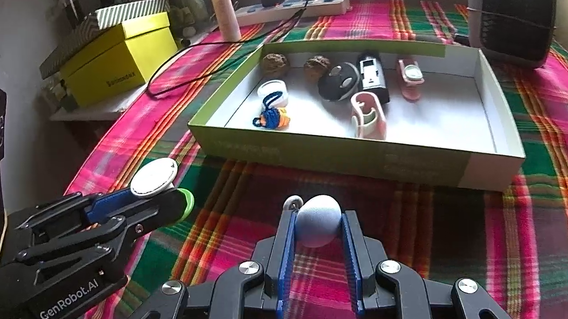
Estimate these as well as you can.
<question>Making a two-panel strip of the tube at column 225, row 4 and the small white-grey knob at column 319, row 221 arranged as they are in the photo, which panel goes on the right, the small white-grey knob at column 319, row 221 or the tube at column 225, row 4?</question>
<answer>the small white-grey knob</answer>
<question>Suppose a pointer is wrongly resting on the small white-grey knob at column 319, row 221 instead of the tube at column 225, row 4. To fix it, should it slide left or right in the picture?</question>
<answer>left</answer>
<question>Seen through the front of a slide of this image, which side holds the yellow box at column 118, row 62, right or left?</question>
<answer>left</answer>
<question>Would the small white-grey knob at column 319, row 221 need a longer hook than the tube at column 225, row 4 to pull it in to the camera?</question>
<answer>no</answer>
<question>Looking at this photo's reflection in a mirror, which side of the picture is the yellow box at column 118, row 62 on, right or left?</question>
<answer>right</answer>
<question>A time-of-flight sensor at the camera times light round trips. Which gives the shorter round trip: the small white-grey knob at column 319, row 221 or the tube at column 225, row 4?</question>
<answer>the small white-grey knob</answer>
